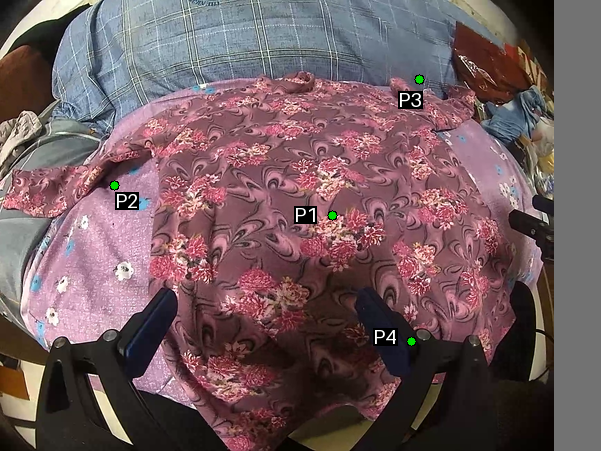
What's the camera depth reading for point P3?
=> 35.4 cm
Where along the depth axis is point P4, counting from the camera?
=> 5.9 cm
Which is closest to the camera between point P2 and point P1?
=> Point P1
